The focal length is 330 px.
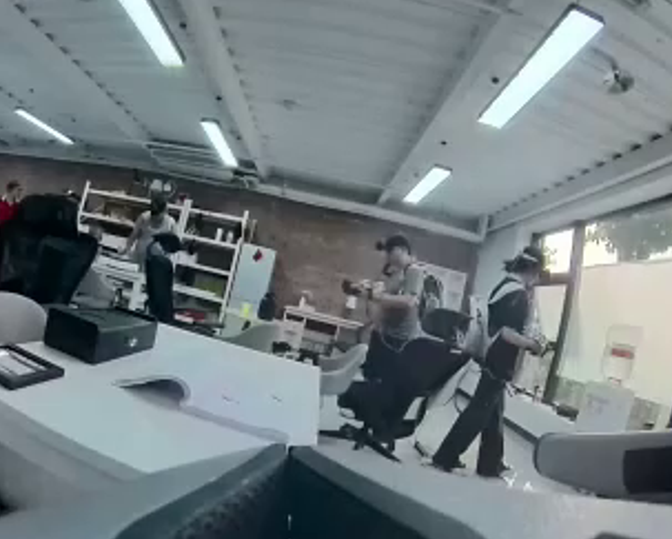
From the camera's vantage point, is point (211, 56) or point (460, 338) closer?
point (460, 338)

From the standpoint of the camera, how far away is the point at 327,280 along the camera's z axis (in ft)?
16.198

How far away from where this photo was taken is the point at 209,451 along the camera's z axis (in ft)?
1.251

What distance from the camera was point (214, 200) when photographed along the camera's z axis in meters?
4.863

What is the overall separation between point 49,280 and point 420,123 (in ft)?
10.909

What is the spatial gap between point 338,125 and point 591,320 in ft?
11.420

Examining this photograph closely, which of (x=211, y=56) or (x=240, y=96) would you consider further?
(x=240, y=96)

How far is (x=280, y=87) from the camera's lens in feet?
9.937

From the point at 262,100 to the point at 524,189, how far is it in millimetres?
3325

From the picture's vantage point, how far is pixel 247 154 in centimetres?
457.7

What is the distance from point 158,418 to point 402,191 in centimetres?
478.2

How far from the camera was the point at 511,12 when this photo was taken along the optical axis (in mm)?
1517

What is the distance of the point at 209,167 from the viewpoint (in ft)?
15.460

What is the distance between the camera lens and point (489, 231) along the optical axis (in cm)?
516.6

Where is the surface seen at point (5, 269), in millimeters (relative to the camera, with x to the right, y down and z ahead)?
(-1404, -16, 1025)

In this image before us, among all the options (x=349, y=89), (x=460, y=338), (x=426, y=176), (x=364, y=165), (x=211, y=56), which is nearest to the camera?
(x=460, y=338)

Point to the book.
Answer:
[158,382]

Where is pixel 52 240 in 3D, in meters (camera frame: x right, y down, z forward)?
(-1.192, -0.137, 1.115)
